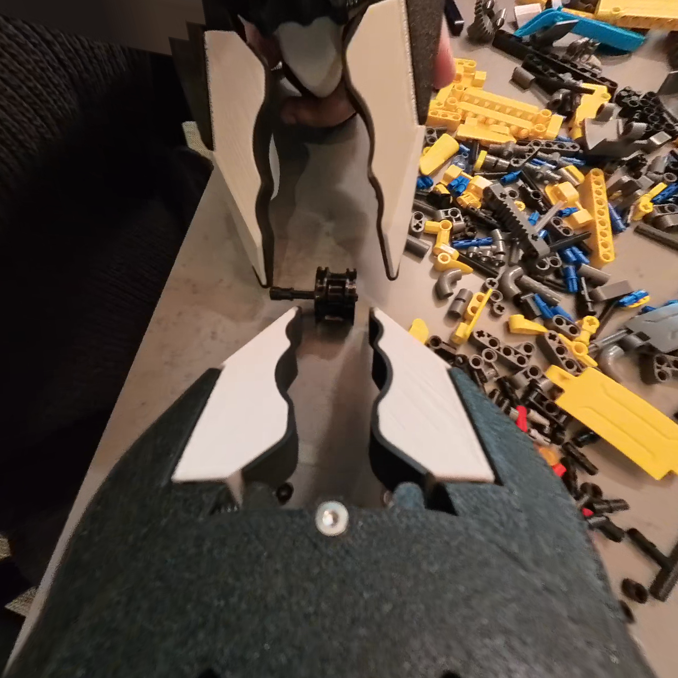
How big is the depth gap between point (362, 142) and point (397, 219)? 76 millimeters
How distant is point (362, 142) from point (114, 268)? 192 millimeters
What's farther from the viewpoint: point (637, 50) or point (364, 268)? Point (637, 50)
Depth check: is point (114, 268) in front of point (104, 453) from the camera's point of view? No
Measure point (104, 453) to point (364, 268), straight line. 170 millimeters
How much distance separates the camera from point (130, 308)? 192 millimeters
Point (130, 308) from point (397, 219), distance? 182 millimeters
